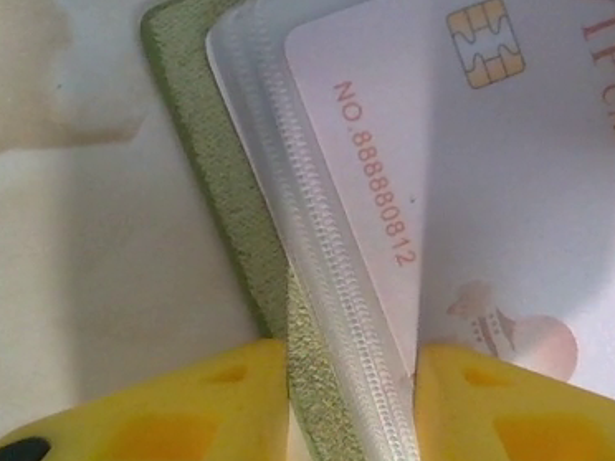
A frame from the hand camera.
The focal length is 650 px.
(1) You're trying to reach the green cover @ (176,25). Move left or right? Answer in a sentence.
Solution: Pretty sure it's left.
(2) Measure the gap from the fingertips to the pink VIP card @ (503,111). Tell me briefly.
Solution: About 43 mm straight-line.
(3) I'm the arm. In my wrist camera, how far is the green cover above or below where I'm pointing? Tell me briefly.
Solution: 45 mm up.
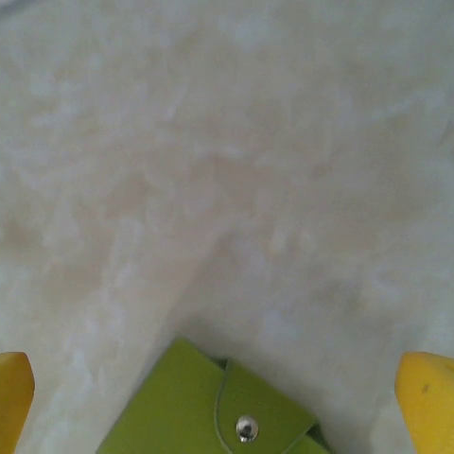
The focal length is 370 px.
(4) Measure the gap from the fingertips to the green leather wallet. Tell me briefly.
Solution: About 91 mm straight-line.
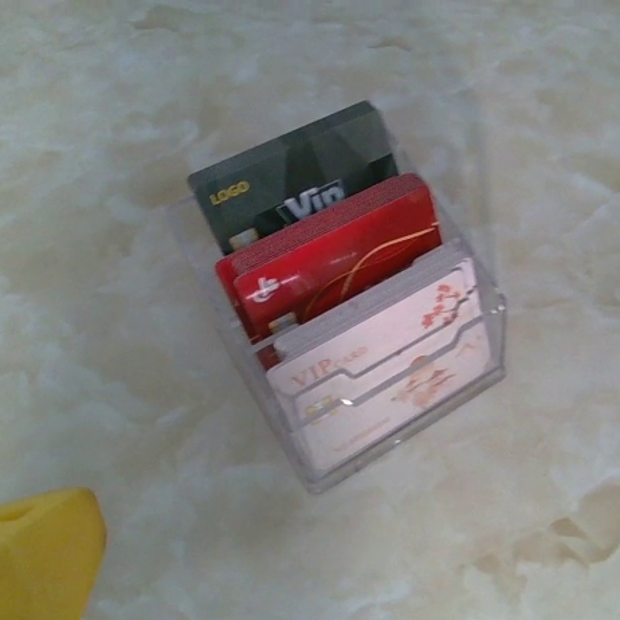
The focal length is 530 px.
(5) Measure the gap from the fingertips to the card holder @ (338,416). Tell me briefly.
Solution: About 115 mm straight-line.
